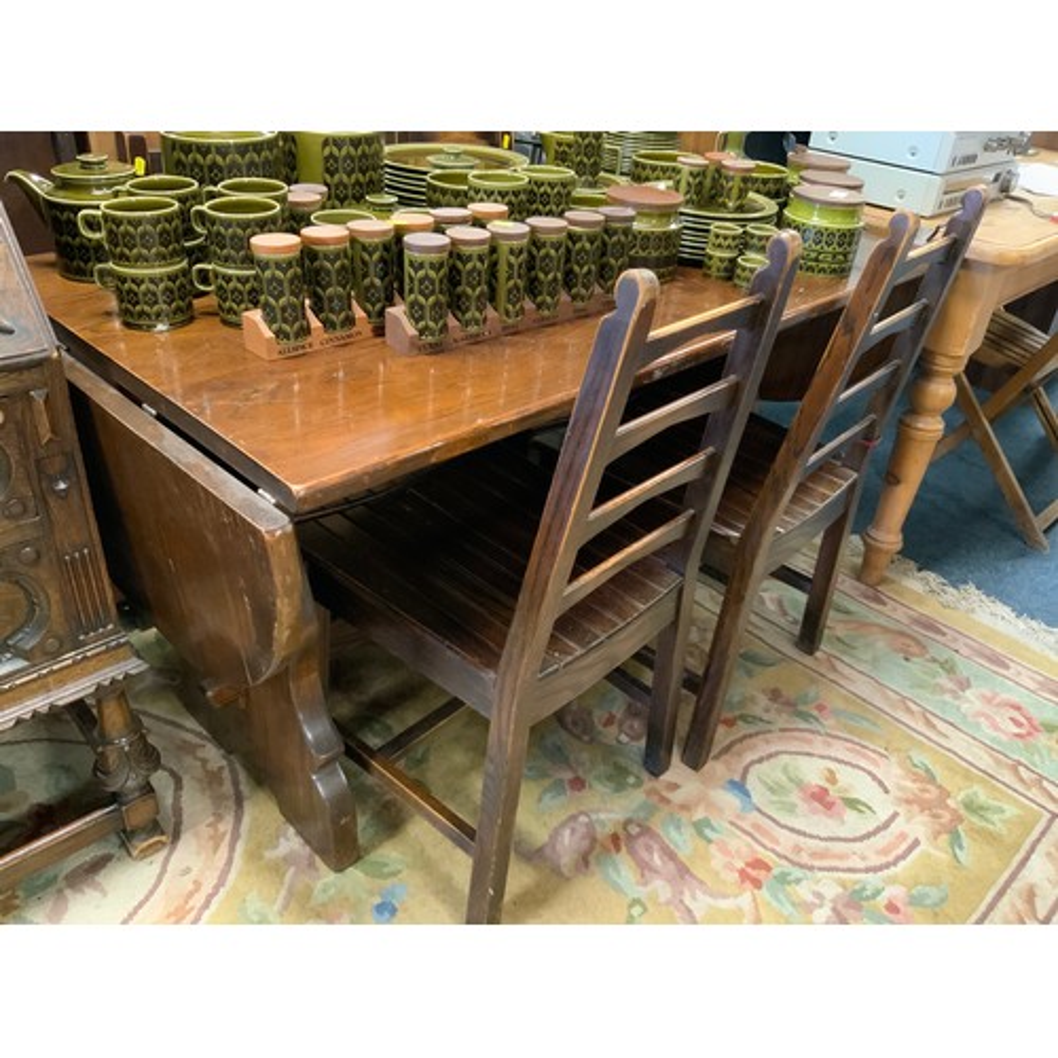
deeper object, the point at (913,633) vs the green patterned pottery @ (282,286): the point at (913,633)
range to the lidded storage jar @ (826,227): 6.1 ft
greater camera distance (the point at (462,682), the point at (976,769)): the point at (976,769)
the green patterned pottery @ (282,286) distance from the point at (908,855): 3.5 ft
distance camera to the point at (908,855): 6.0 ft
